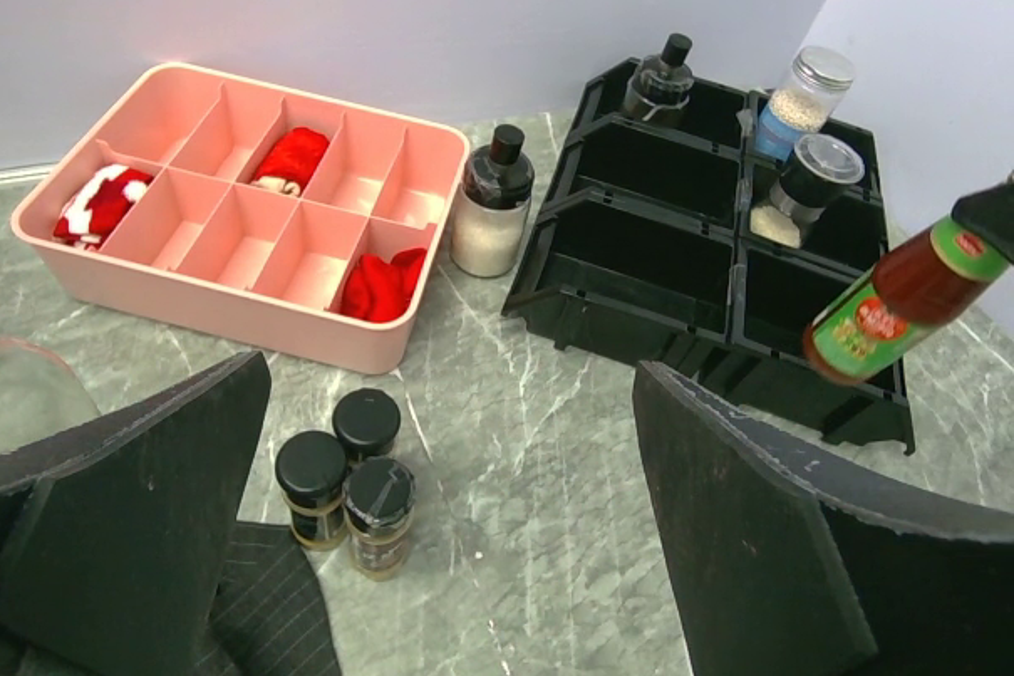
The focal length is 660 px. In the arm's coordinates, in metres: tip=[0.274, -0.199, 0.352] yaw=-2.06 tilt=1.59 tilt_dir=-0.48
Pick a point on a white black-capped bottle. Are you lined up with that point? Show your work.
White black-capped bottle: pixel (493, 205)
Going straight down, the gripper lands at: (381, 672)
Offset right in the picture: about 0.053 m
Offset up in the picture: about 0.324 m
Picture right, in the arm's axes = (cos(yaw), sin(yaw)) = (cos(-2.06), sin(-2.06)) = (-0.470, -0.883)
Picture up, in the arm's axes = (-sin(yaw), cos(yaw)) = (0.883, -0.470)
Move = offset right * picture right + offset up * picture up = 0.053 * (-0.470, -0.883) + 0.324 * (0.883, -0.470) = (0.261, -0.199) m
Target = tip + move = (0.274, -0.199) + (0.261, -0.199) = (0.535, -0.398) m
Length of the move = sqrt(0.261^2 + (-0.199)^2) = 0.328 m
Lined up (within 0.02 m)? 0.328 >= 0.02, so no
